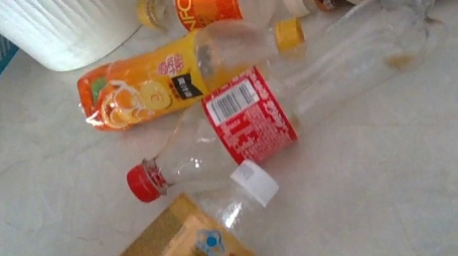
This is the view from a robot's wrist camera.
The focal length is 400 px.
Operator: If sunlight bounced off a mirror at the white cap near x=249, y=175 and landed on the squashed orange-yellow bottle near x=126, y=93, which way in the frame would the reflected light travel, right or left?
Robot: left
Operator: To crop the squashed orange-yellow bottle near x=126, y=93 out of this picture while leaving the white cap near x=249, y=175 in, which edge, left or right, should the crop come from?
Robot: left
